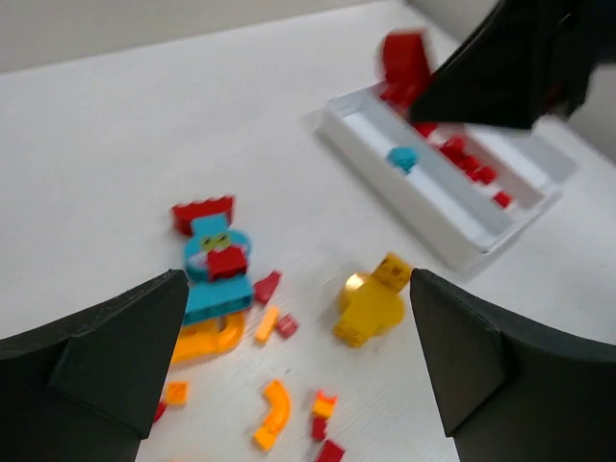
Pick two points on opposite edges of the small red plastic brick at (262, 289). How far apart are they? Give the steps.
Actual span ≈ 3.4 cm
Opposite edges: (256, 301), (274, 270)
Span in the image = √((274 − 256)² + (301 − 270)²) = 36 px
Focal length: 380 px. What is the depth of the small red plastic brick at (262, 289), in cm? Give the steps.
Depth = focal length × actual span ÷ span in the image = 380 × 3.4 ÷ 36 = 35.9 cm
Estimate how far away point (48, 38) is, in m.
0.445
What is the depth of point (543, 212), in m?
0.515
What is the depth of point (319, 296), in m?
0.377
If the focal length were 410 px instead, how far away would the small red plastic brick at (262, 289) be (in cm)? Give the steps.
Depth = focal length × actual span ÷ span in the image = 410 × 3.4 ÷ 36 = 38.7 cm
